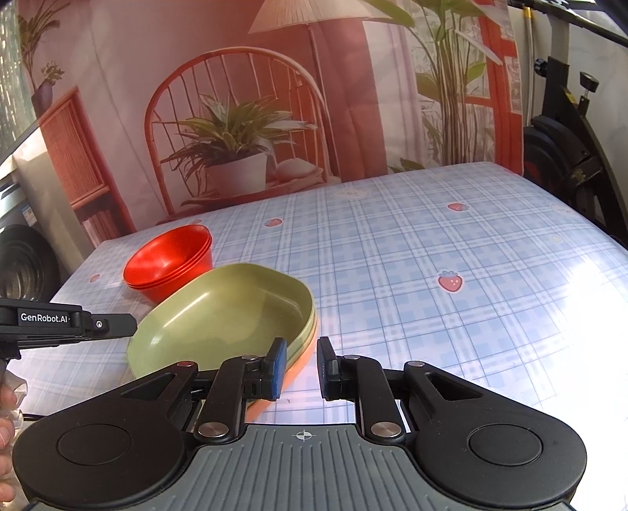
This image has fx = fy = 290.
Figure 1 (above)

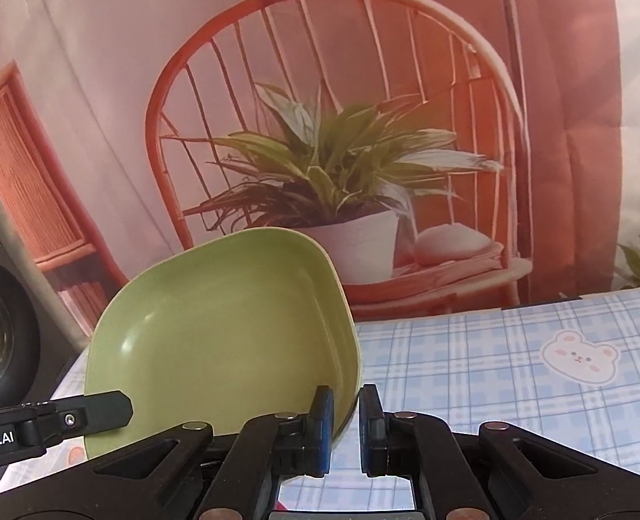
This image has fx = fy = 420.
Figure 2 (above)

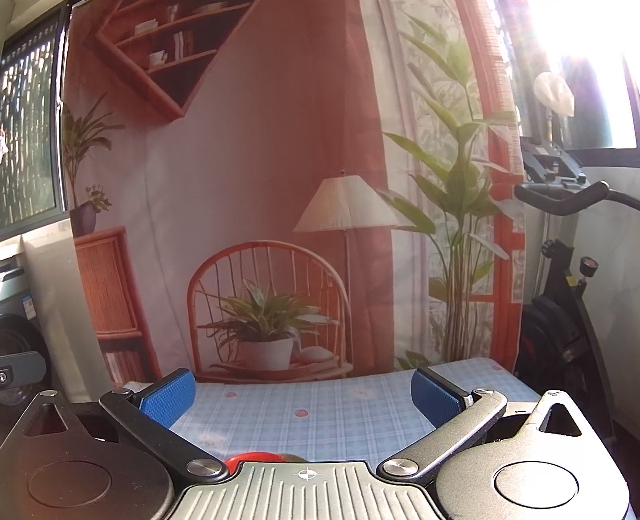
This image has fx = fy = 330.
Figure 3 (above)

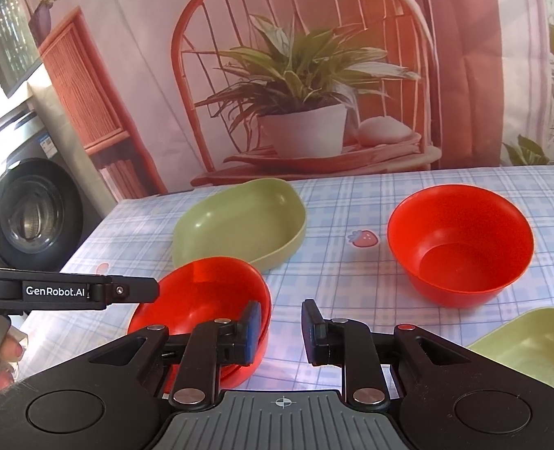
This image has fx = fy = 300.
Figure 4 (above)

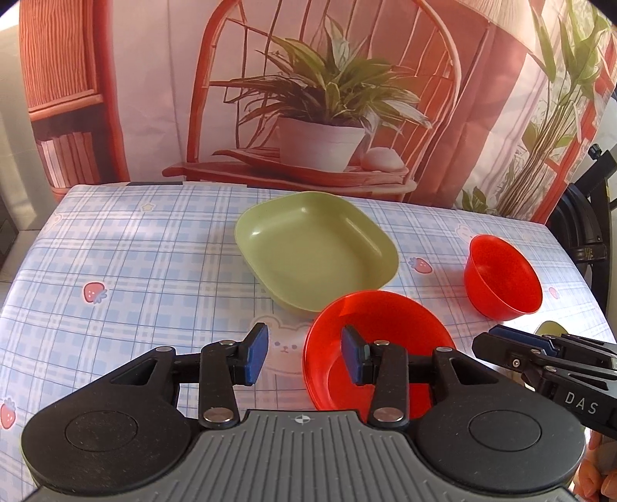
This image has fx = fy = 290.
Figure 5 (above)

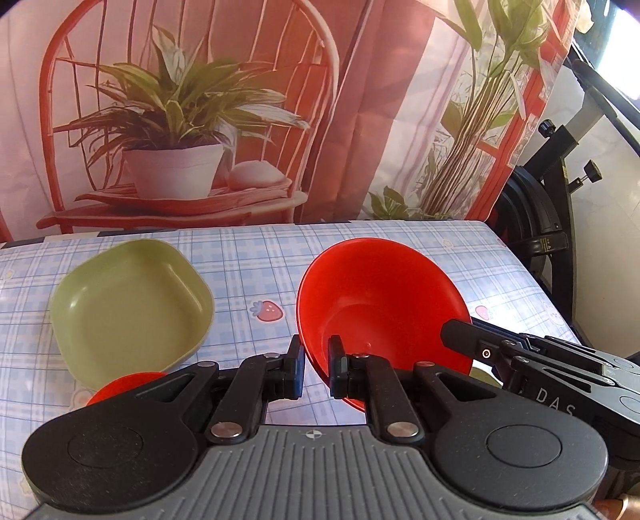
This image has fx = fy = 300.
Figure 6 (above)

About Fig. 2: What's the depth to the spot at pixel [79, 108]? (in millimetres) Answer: Maybe 432 millimetres.
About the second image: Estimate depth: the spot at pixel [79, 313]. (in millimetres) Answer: Approximately 637 millimetres.
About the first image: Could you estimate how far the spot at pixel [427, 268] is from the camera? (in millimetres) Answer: Roughly 281 millimetres.
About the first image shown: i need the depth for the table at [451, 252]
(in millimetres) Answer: 291 millimetres from the camera.
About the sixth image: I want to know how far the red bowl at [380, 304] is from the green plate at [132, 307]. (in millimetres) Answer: approx 226 millimetres
